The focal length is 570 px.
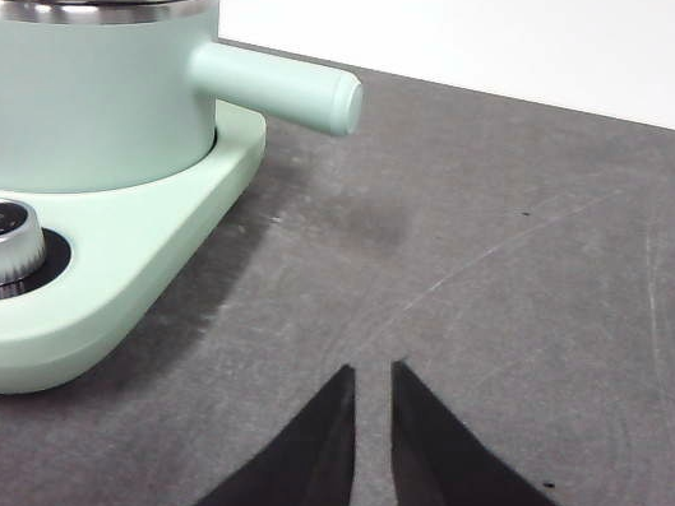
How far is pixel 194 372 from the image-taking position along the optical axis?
0.898ft

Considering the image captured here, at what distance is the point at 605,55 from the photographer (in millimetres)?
643

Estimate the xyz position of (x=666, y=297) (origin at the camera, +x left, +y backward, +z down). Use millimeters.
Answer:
(-219, -374, 30)

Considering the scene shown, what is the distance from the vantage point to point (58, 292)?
22.6 centimetres

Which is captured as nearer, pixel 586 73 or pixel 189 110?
pixel 189 110

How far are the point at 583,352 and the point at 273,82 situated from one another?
22.3 cm

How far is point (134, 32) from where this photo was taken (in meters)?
0.256

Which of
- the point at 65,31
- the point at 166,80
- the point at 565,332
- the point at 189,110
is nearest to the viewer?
the point at 65,31

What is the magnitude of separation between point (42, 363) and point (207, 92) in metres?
0.151

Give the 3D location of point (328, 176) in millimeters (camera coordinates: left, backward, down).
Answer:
(7, -454, -61)

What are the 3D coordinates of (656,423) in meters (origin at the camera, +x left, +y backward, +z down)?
(-0.159, -0.281, 0.085)

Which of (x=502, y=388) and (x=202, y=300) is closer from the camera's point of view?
(x=502, y=388)

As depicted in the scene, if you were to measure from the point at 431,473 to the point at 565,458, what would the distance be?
0.689ft

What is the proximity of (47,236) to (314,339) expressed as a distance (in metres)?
0.131

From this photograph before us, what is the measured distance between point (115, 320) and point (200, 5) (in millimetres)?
156

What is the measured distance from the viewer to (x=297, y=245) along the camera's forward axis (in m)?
0.370

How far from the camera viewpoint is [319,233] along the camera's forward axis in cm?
38.4

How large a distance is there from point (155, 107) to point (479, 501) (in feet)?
0.840

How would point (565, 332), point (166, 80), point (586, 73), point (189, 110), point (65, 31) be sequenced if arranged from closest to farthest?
point (65, 31) < point (166, 80) < point (189, 110) < point (565, 332) < point (586, 73)

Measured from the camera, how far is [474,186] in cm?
47.3

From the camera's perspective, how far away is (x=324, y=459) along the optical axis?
0.084m

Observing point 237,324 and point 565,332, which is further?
point 565,332

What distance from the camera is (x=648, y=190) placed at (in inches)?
20.14
